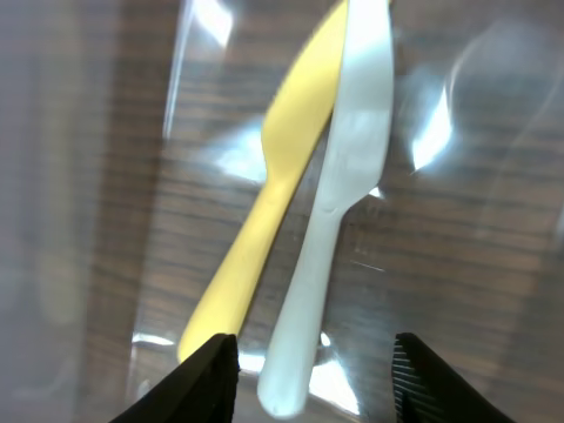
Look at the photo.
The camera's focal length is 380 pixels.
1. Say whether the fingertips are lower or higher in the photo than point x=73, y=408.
The fingertips are higher in the photo.
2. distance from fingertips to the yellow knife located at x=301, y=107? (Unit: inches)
Around 3.5 inches, I'd say.
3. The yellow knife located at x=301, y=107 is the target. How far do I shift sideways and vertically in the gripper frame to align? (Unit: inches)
It's 0.1 inches left and 1.8 inches up.
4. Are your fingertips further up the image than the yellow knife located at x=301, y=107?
No.
